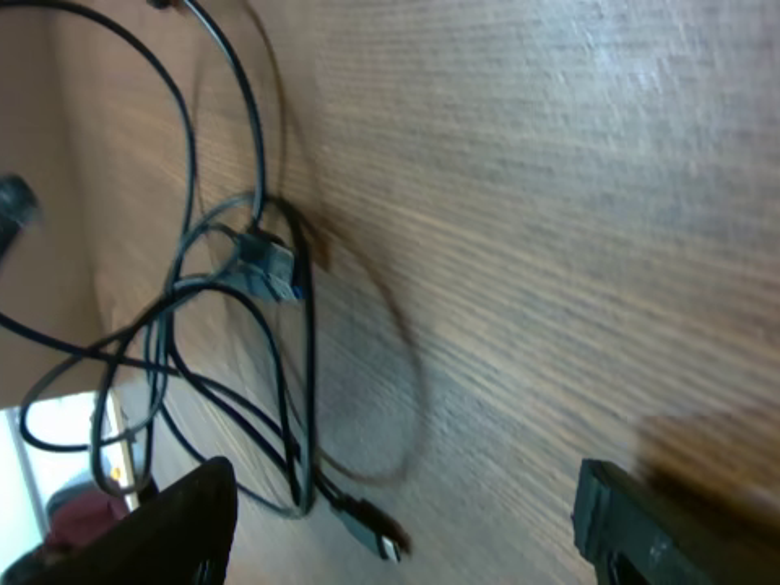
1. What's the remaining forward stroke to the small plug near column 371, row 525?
~6.4 cm
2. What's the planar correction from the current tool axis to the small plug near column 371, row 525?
1.6 cm to the left and 8.4 cm down
